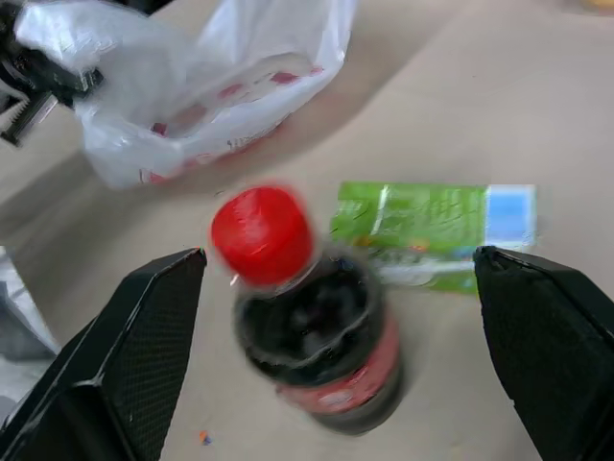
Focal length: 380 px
* **measured depth of point (x=394, y=194):** 216mm
* **point (x=383, y=364) observed depth:** 139mm
* **point (x=364, y=343)/point (x=384, y=181) farther from lens:** point (x=384, y=181)
* **estimated depth of point (x=314, y=82):** 323mm
* **real distance point (x=384, y=181) to point (x=562, y=442):** 232mm
* **Euclidean point (x=383, y=364)–point (x=314, y=82):** 256mm
* **true distance point (x=563, y=434) to point (x=364, y=343):** 63mm
* **camera-to-point (x=563, y=434) distance:** 65mm
